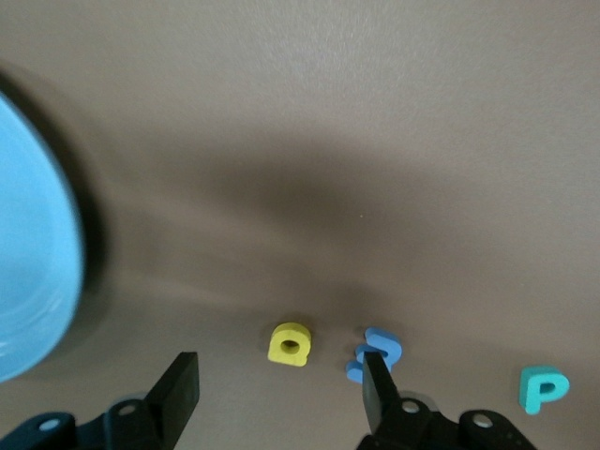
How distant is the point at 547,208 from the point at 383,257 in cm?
9.1

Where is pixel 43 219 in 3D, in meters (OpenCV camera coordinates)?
(-0.139, -0.005, 0.193)

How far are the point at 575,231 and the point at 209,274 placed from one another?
205mm

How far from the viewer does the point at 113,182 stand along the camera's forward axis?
7.56 inches

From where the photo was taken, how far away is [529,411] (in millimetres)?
230

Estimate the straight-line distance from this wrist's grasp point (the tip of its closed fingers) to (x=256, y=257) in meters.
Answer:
0.06

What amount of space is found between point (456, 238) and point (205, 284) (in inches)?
5.68

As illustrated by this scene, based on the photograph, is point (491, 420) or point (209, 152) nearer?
point (491, 420)

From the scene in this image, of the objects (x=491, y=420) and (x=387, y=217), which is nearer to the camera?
(x=491, y=420)

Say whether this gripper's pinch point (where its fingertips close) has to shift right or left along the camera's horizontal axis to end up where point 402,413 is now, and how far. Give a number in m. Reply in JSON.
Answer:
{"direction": "right", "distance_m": 0.040}

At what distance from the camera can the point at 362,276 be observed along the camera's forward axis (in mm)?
209

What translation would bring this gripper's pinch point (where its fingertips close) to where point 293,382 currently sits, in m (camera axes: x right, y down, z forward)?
(0.005, 0.037, 0.070)

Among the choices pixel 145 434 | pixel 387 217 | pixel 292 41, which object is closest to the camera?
pixel 145 434

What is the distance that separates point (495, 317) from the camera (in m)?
0.22

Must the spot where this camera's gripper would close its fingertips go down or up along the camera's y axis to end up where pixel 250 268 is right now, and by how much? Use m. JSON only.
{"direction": "up", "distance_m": 0.040}

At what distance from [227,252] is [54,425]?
11.6cm

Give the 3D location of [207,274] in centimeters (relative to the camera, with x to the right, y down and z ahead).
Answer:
(-5.5, 2.6, 21.0)

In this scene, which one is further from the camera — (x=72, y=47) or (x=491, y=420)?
(x=72, y=47)

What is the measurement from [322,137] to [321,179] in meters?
0.02

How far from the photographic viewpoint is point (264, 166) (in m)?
0.19

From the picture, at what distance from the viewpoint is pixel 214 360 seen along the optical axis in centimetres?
23.0

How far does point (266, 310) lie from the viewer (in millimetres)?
217

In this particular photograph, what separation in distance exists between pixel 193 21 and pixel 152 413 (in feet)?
0.54

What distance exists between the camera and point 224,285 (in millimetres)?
212

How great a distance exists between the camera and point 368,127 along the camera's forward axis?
182 mm

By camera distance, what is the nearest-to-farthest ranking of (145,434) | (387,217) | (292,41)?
(145,434), (292,41), (387,217)

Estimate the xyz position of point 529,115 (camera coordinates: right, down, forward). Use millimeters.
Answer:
(112, -56, 178)
